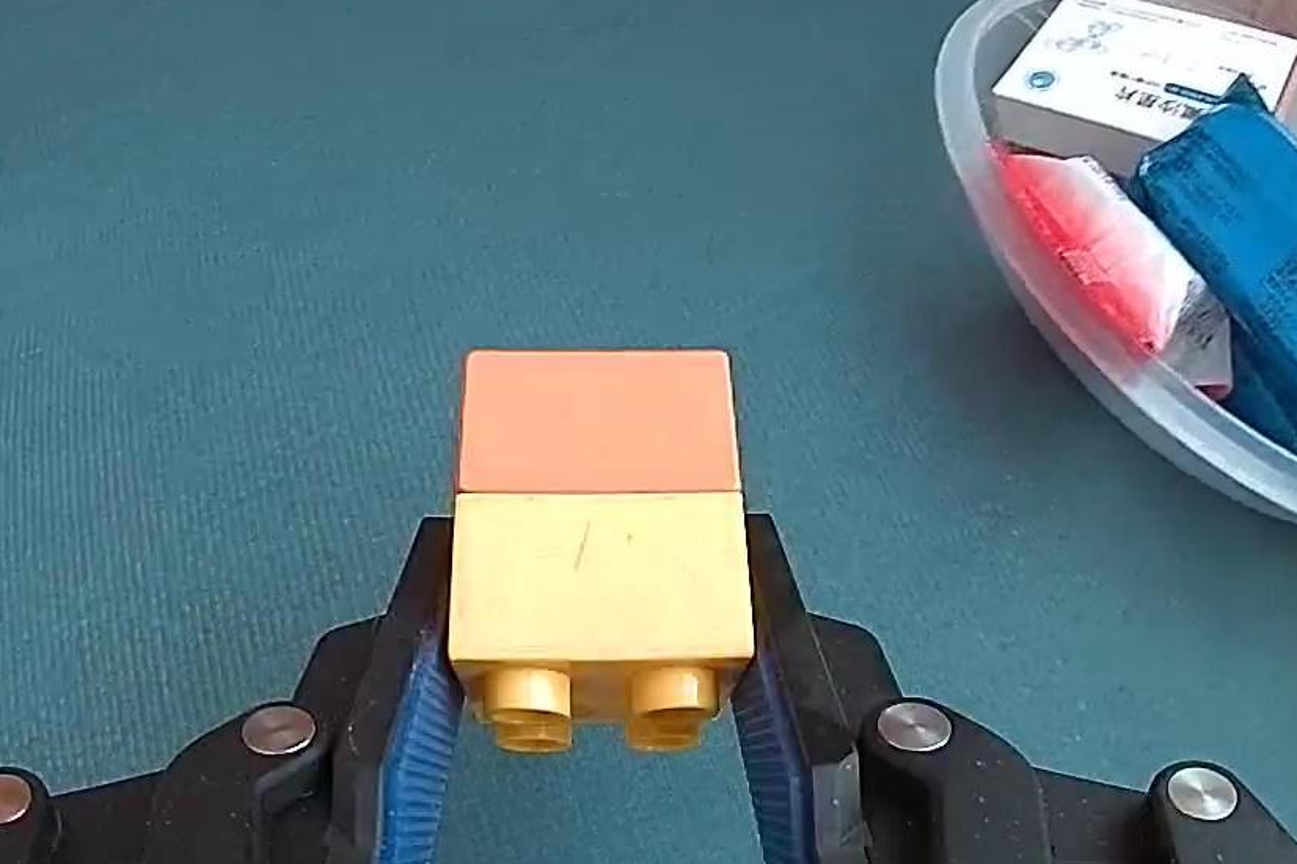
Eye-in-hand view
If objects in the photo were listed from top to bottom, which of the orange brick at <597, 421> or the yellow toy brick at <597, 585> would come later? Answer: The yellow toy brick
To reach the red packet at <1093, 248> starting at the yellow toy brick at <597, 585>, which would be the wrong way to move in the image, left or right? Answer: Left
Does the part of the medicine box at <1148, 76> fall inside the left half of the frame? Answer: No
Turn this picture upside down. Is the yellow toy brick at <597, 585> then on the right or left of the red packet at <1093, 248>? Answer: Right
